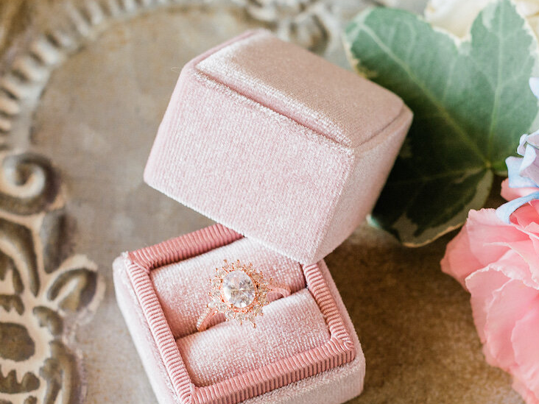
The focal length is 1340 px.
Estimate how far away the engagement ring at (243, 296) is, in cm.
33.9
